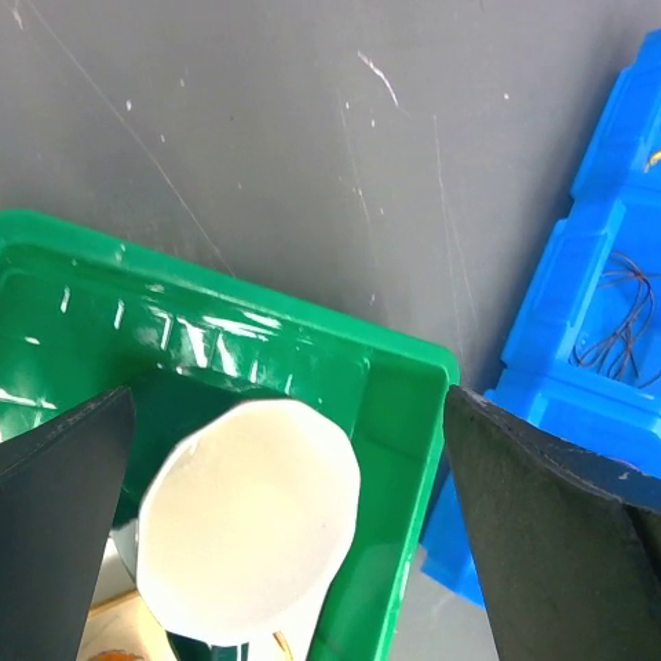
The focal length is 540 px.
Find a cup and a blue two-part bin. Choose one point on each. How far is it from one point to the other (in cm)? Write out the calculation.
Cup: at (248, 522), depth: about 17.6 cm
Blue two-part bin: at (649, 214), depth: about 37.8 cm
Difference in the image plane: about 30.9 cm
Depth difference = 37.8 - 17.6 = 20.2 cm
Distance = sqrt(difference in the image plane^2 + depth difference^2) = sqrt(30.9^2 + 20.2^2) = 36.9 cm
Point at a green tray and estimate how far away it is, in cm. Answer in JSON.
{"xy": [61, 310], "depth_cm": 24.2}
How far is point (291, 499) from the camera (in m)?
0.184
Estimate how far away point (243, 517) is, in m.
0.175
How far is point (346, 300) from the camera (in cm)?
33.0
